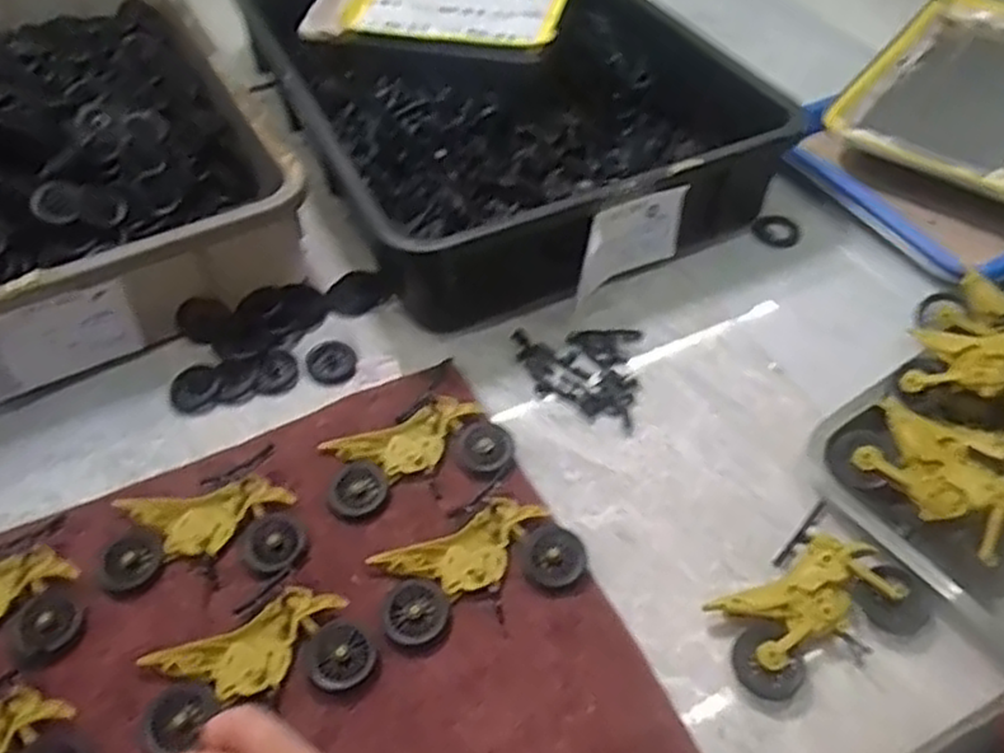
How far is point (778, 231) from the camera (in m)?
0.70
